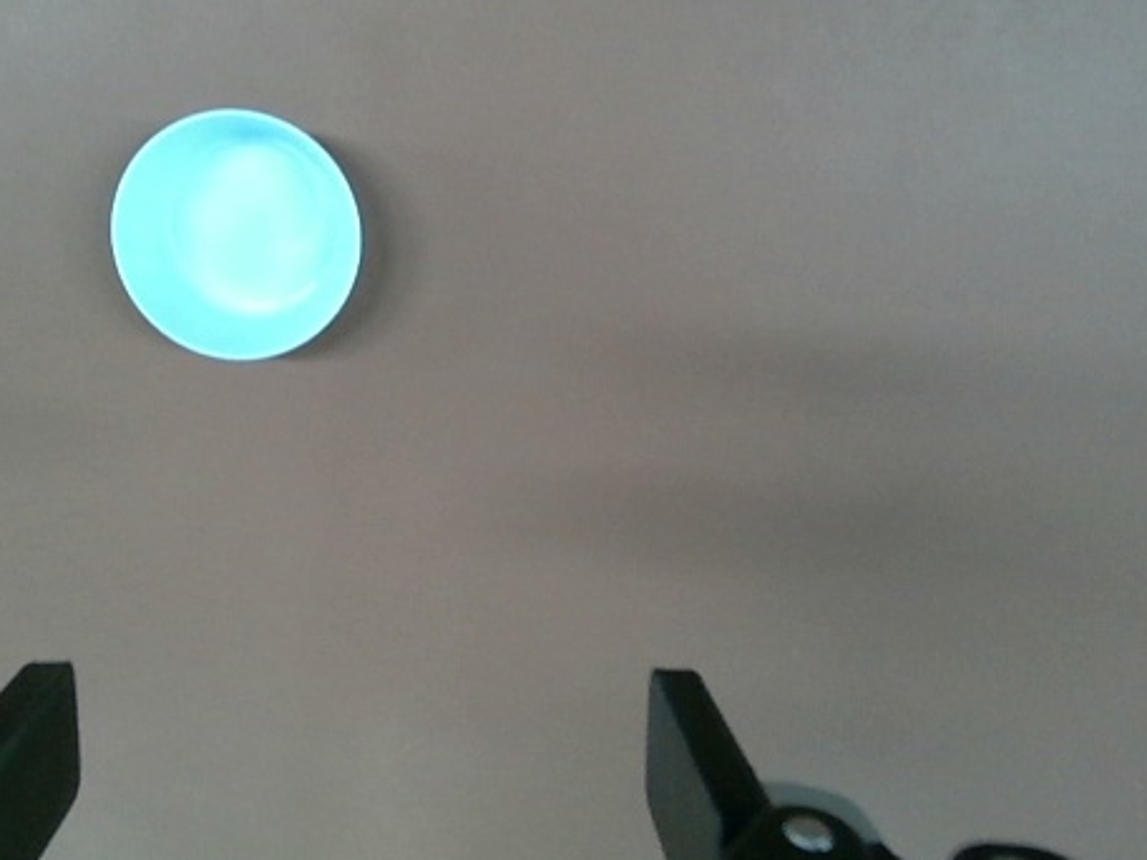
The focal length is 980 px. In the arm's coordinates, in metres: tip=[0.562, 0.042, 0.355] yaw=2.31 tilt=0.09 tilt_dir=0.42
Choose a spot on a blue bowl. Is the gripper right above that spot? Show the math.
Blue bowl: pixel (237, 232)
Spot straight below the gripper: (429, 312)
Error right in the image ~ -0.098 m
Error up in the image ~ 0.044 m
Image right, in the arm's axes = (cos(yaw), sin(yaw)) = (cos(2.31), sin(2.31)) = (-0.674, 0.739)
Image up, in the arm's axes = (-sin(yaw), cos(yaw)) = (-0.739, -0.674)
Move = error right * image right + error up * image up = -0.098 * (-0.674, 0.739) + 0.044 * (-0.739, -0.674) = (0.034, -0.102) m
Goal = tip + move = (0.562, 0.042) + (0.034, -0.102) = (0.596, -0.060) m
Length of the move = sqrt(0.034**2 + (-0.102)**2) = 0.108 m
Lined up (within 0.02 m)? 0.108 >= 0.02, so no
